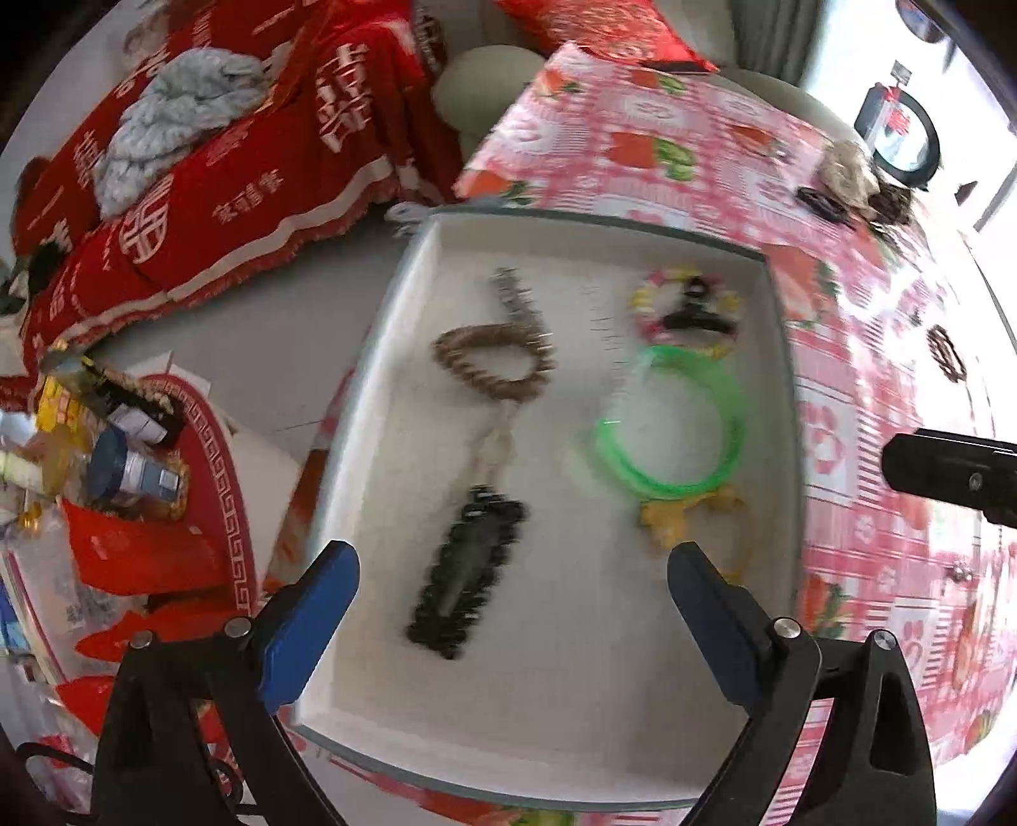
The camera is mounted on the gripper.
- How wide must the gripper open to fit around the black beaded hair clip at (464, 572)?
a) 6.9 cm b) 4.3 cm c) 2.7 cm
- c
- depth of the white tray at (580, 695)
a) 29.9 cm b) 14.8 cm
- b
